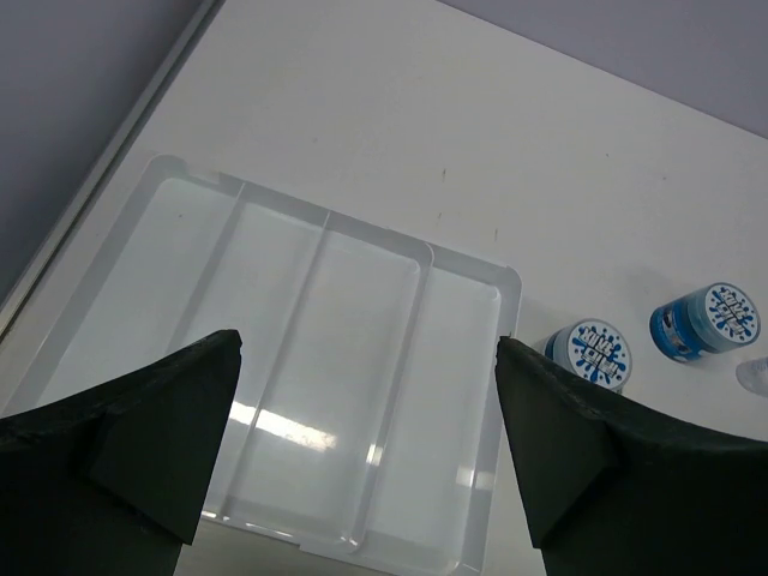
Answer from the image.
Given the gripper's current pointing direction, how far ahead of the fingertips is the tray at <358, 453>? 0.061 meters
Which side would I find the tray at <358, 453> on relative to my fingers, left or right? left
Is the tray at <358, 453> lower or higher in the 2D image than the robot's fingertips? lower
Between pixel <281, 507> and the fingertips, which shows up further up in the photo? the fingertips
